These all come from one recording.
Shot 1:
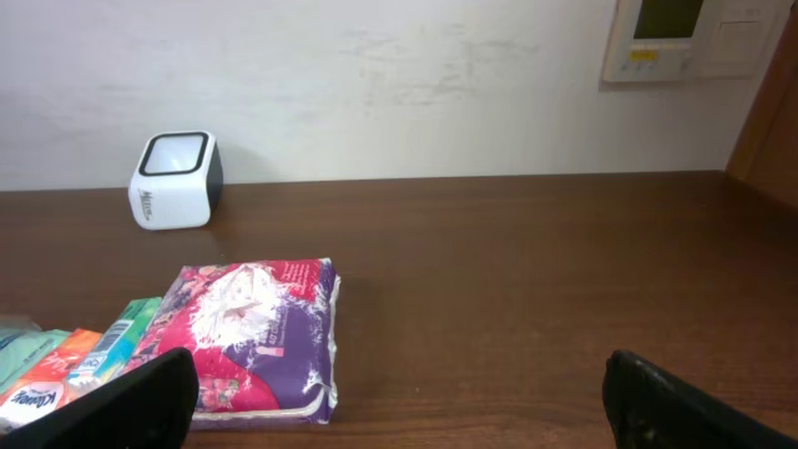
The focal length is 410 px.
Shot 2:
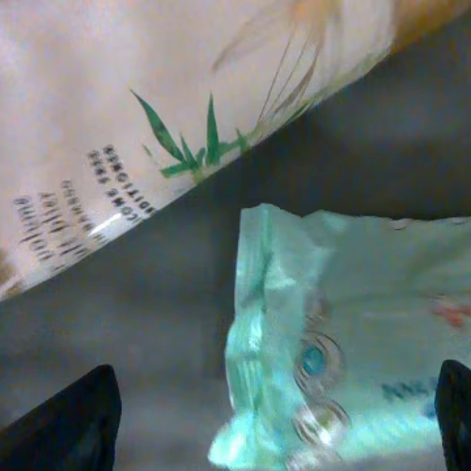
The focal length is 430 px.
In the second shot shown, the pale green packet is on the right.
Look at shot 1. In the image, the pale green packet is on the left.
